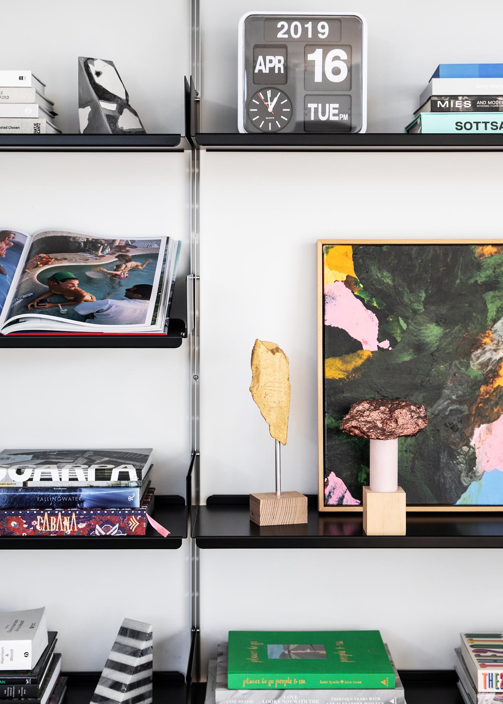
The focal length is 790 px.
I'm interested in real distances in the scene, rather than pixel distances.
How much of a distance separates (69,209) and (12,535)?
667mm

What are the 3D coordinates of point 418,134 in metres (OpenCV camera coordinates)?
(0.30, -0.39, 1.40)

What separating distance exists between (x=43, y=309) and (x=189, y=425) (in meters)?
0.42

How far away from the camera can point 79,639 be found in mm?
1743

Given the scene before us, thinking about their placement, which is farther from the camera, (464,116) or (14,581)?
(14,581)

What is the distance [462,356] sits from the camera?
5.35 feet

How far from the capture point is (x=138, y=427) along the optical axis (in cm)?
169

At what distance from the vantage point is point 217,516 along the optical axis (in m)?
1.62

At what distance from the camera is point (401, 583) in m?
1.73

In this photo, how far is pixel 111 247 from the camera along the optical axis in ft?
5.26

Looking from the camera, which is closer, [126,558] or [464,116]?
[464,116]

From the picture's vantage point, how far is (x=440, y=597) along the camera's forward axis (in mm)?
1735

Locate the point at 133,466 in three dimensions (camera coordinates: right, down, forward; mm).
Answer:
(-221, 214, 1496)

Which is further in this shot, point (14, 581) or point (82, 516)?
point (14, 581)

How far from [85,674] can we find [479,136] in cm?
137

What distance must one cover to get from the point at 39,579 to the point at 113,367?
0.48m

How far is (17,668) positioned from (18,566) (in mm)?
263

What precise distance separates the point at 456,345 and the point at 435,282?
0.14 metres

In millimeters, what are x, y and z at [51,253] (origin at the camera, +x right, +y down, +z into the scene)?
(-406, -200, 1591)

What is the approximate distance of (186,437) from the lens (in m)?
1.70

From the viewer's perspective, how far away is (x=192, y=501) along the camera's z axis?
1711mm
